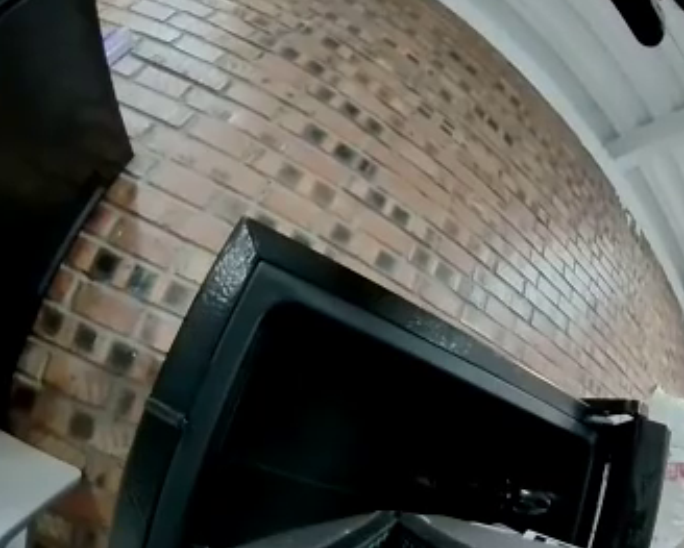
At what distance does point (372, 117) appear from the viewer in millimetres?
772

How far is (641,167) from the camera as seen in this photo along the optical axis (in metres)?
1.582

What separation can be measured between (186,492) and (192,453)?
0.066 feet

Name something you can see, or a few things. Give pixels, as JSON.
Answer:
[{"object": "open fridge", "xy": [359, 434]}]

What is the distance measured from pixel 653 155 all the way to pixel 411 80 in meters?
1.620

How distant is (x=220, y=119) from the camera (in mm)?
628

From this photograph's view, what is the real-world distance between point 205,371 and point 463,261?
71.3 cm

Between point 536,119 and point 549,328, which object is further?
point 536,119

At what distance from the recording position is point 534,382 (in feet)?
0.669

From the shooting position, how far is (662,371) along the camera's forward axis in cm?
119.7

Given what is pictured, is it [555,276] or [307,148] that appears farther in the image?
[555,276]

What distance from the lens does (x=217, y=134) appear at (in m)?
0.617

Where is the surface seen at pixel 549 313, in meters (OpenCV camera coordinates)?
(0.637, 0.095, 0.841)

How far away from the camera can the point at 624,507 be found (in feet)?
0.488

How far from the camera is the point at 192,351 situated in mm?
147

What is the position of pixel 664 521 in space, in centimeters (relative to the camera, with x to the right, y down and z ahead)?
(81.2, 58.0, 36.7)

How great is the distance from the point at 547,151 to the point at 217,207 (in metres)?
1.189

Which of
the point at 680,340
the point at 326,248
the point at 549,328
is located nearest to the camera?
the point at 326,248
